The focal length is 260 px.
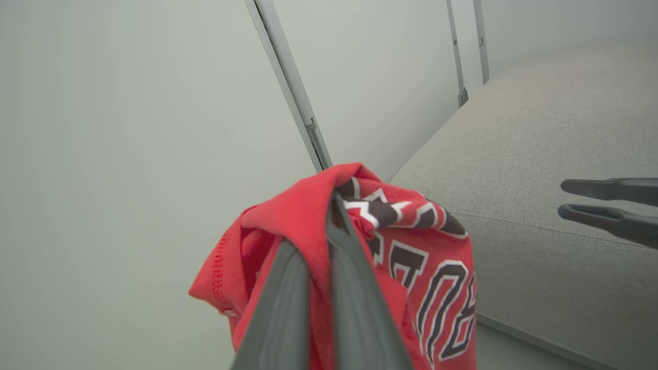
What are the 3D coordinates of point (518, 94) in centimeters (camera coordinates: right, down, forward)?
(52.4, -24.9, 68.9)

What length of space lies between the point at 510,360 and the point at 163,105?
2.823ft

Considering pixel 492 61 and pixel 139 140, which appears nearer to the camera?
pixel 139 140

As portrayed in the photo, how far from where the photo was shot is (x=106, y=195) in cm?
44.0

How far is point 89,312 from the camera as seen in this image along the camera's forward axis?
1.424ft

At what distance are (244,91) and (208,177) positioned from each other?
0.22 meters

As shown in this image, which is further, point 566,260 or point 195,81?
point 195,81

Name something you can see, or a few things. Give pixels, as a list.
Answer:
- jersey [436,281]

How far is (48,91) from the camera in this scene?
372 millimetres

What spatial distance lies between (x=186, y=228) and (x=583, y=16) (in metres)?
1.58

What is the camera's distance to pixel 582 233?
0.32 m

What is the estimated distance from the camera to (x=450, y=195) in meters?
0.47

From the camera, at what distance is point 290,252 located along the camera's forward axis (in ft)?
0.24

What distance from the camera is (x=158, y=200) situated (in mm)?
497

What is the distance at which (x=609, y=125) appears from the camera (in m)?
0.43

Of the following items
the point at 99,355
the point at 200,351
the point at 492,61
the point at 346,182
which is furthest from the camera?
the point at 492,61

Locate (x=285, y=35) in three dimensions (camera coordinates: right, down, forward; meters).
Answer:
(-0.114, -0.394, 0.656)

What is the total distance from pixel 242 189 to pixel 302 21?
487 millimetres
